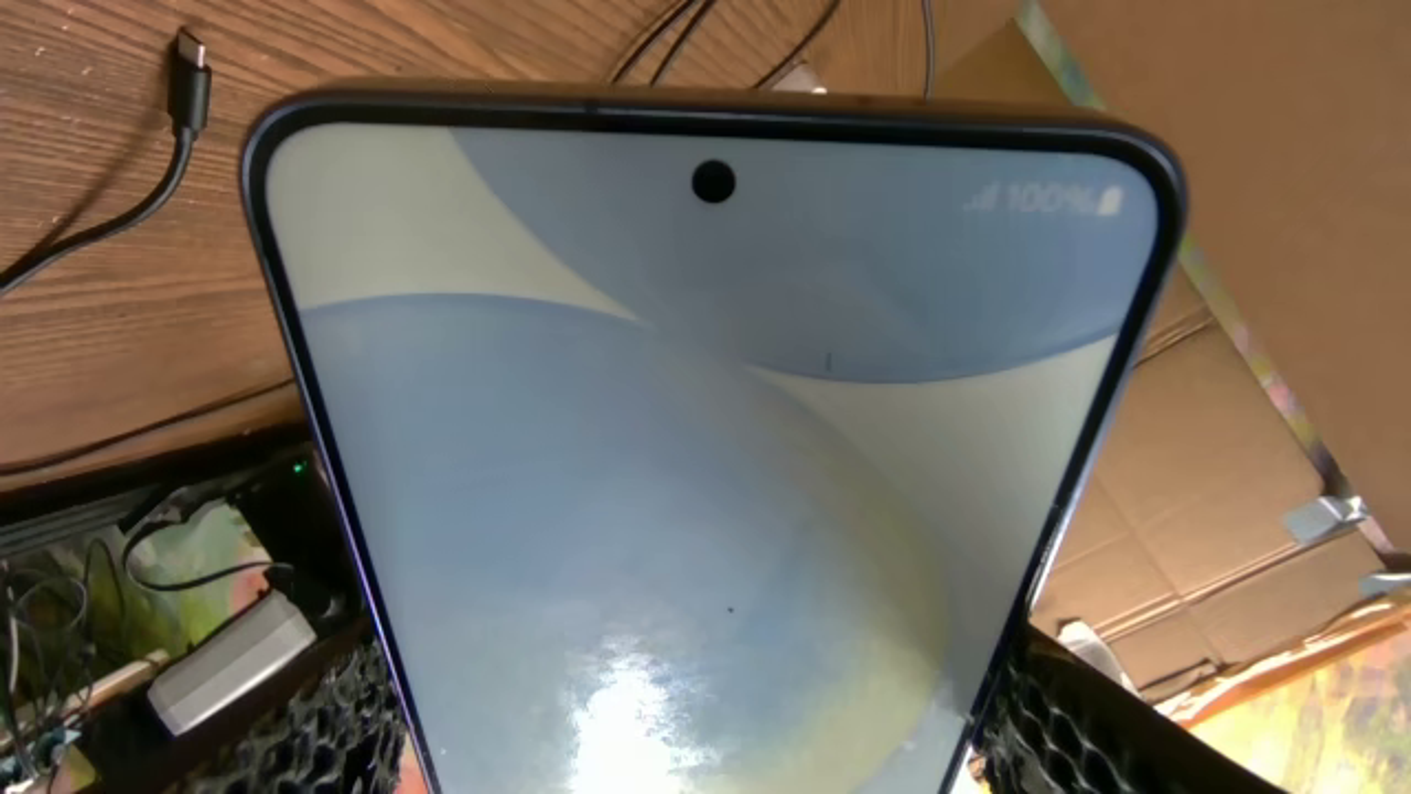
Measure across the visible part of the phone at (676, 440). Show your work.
Physical size ≈ 7.6 cm
Edge pixels: (318, 440), (1096, 440)
Size in the image = 1096 − 318 = 778 px
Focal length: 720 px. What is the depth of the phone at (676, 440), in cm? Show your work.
Distance = focal length × physical size ÷ size in the image = 720 × 7.6 ÷ 778 = 7.0 cm
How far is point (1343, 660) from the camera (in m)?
0.879
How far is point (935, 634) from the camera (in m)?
0.083
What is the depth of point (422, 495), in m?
0.074
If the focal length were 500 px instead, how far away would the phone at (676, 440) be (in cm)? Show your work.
Distance = focal length × physical size ÷ size in the image = 500 × 7.6 ÷ 778 = 4.9 cm
